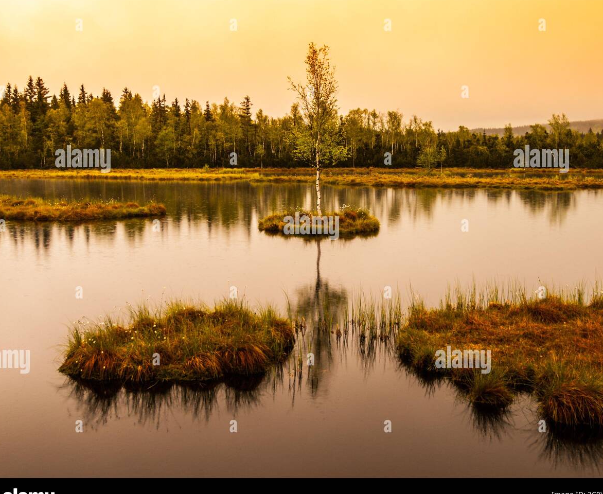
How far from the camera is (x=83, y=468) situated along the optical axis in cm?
1067

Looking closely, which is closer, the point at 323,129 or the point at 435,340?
the point at 435,340

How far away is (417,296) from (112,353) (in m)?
12.8

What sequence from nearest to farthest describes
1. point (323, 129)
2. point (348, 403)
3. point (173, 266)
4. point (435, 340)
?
point (348, 403) < point (435, 340) < point (173, 266) < point (323, 129)

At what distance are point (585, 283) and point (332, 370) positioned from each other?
51.3 feet

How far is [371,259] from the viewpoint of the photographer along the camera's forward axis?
30.6 meters

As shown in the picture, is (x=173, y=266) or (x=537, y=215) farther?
(x=537, y=215)

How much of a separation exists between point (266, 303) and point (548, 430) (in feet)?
38.9

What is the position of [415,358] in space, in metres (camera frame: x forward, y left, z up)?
(15.47, -3.39, -3.30)

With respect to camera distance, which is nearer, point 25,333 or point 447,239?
point 25,333

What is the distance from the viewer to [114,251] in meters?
33.3

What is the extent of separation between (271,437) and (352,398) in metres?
2.64

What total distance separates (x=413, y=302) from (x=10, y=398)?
554 inches

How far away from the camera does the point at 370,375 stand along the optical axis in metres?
14.8

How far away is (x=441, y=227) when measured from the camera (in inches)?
1751

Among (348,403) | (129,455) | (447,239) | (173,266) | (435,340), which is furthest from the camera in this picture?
(447,239)

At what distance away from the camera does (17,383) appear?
14547 millimetres

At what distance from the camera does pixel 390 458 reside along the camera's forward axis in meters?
10.9

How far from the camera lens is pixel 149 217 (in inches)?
2000

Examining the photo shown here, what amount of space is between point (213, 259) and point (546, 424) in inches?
875

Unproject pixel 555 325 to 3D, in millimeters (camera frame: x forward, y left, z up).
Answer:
(17172, -8405, -2609)

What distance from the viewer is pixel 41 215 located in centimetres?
4797

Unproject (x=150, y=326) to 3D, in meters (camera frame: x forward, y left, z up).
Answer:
(16.54, 4.73, -2.49)
